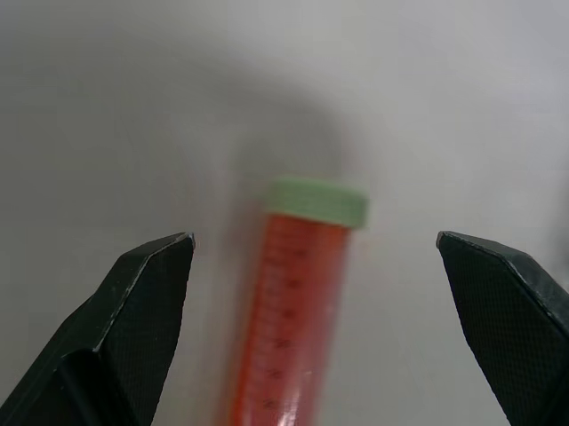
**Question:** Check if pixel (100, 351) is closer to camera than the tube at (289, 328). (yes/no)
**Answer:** Yes.

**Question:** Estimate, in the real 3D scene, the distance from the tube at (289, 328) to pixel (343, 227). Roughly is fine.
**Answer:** 4 centimetres.

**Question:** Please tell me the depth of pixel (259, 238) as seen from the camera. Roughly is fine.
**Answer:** 13 centimetres.

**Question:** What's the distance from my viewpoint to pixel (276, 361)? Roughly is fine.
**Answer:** 11 centimetres.

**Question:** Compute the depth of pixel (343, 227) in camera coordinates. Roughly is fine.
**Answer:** 12 centimetres.

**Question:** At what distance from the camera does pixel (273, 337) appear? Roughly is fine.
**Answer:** 11 centimetres.

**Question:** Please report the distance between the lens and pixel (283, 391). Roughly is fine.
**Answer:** 11 centimetres.

